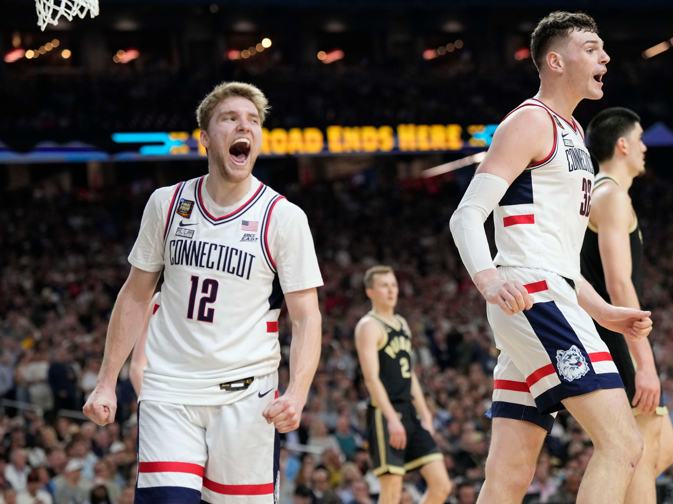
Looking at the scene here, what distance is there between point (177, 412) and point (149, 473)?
0.92ft

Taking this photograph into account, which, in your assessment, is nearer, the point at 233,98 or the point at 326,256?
the point at 233,98

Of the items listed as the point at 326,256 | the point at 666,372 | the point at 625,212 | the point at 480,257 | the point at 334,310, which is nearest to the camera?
the point at 480,257

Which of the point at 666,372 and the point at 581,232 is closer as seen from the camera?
the point at 581,232

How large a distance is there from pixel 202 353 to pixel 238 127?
1.07 m

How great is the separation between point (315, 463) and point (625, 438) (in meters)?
8.23

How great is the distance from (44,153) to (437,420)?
39.1 ft

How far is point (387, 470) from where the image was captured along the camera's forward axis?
794cm

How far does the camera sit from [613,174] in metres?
5.44

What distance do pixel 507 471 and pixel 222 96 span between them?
2.23 metres

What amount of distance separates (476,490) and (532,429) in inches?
269

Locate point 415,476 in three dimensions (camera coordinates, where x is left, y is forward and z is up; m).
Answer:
(-1.04, 11.89, -2.95)

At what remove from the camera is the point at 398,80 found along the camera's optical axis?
1082 inches

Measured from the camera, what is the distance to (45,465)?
36.8 ft

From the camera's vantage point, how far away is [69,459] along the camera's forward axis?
1103 centimetres

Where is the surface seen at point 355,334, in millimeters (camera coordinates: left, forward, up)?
(-177, 8248, -749)

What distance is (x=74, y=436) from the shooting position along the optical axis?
11634 millimetres

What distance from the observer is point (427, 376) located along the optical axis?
14.8 metres

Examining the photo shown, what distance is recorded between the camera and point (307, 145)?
22.3m

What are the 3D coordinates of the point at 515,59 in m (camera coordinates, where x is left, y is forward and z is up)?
(-6.55, 33.11, 7.09)

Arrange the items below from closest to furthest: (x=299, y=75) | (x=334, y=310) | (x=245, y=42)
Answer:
(x=334, y=310), (x=299, y=75), (x=245, y=42)

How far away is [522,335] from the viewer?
13.4 ft
